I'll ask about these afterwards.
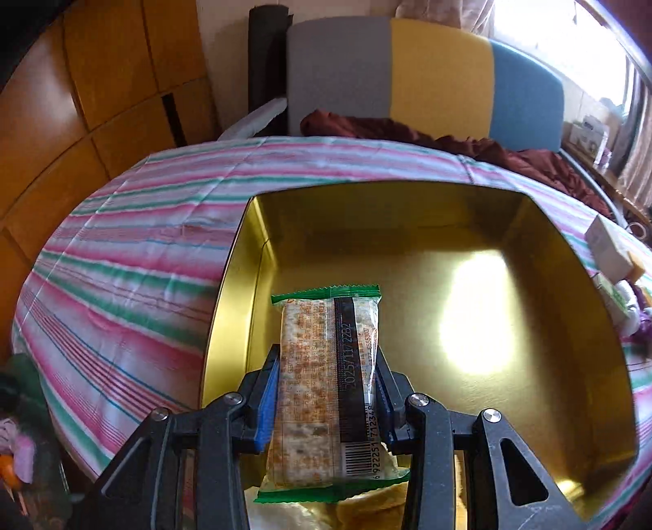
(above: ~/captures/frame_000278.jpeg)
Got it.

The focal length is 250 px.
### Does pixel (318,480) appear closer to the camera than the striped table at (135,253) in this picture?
yes

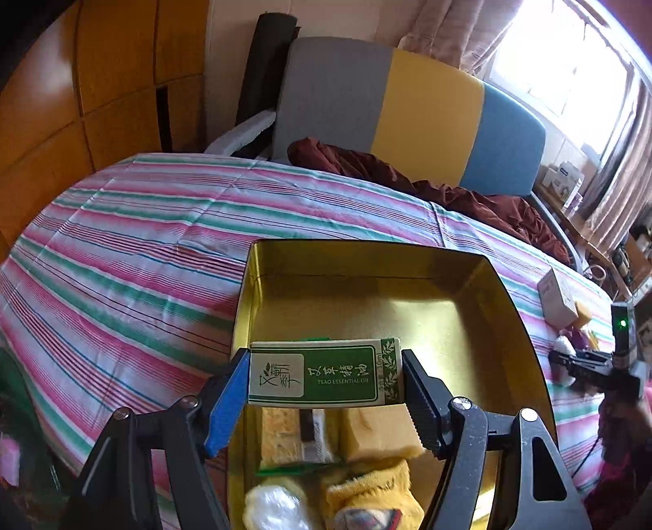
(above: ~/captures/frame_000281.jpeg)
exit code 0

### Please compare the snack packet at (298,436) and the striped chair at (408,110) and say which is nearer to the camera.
the snack packet

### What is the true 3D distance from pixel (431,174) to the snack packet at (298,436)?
37.7 in

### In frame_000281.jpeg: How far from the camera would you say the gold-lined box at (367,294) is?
10.5 in

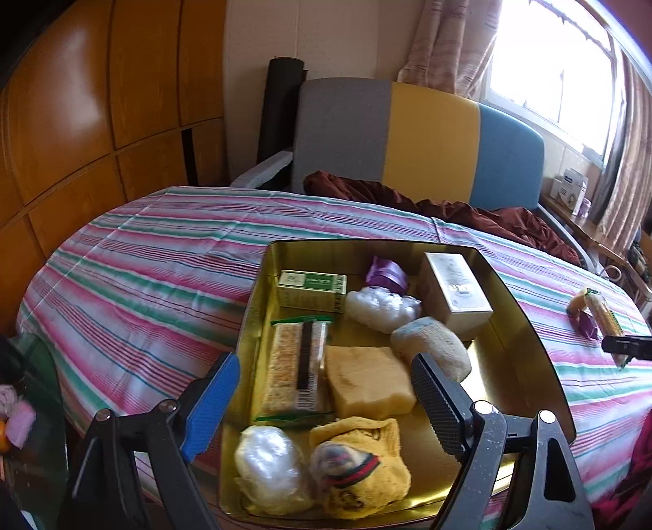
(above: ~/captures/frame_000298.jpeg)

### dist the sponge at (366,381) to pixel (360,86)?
41.3 in

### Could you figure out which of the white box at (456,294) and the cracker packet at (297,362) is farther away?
the white box

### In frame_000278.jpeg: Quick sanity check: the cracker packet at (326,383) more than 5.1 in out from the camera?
no

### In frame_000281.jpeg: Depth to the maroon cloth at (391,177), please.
18.9 in

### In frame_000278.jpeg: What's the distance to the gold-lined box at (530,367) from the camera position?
5.3 in

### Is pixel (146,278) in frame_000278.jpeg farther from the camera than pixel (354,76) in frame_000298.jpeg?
no

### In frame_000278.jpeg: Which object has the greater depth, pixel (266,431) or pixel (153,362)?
pixel (153,362)

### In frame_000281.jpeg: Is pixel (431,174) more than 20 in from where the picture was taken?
yes

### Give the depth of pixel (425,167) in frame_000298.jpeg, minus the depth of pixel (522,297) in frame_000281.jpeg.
20.9 in

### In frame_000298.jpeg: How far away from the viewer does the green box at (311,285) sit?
10.1 in

